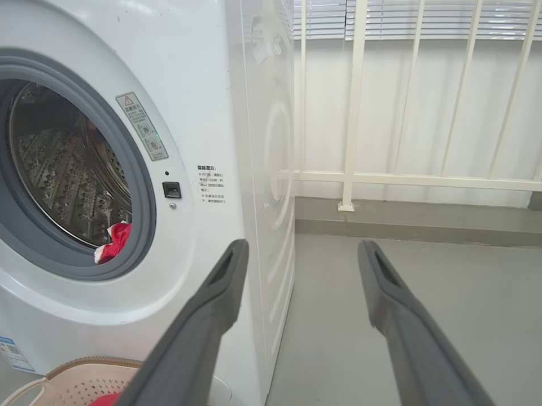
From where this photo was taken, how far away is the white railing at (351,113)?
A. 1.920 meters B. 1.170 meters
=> B
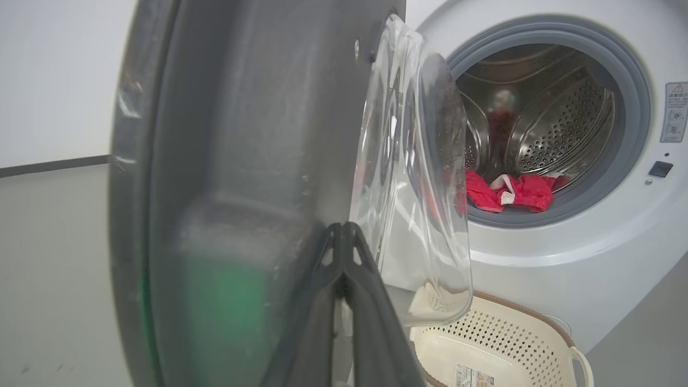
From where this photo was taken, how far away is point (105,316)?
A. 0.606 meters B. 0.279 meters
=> A
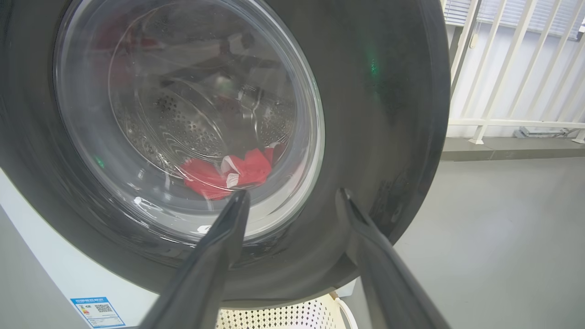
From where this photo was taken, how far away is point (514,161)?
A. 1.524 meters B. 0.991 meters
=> A
